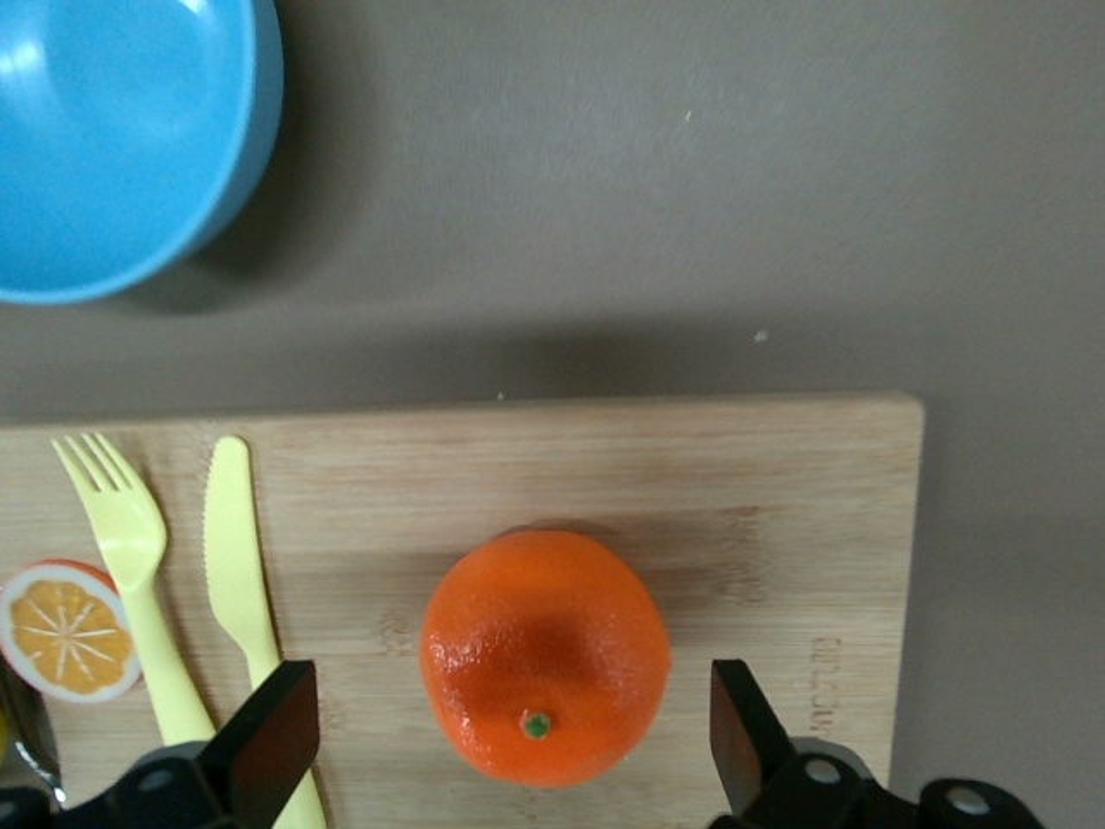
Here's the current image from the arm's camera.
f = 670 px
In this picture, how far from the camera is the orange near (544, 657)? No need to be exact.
about 7 inches

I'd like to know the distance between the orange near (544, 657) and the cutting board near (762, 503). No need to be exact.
about 4 inches

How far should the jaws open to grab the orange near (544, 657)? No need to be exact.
about 3 inches

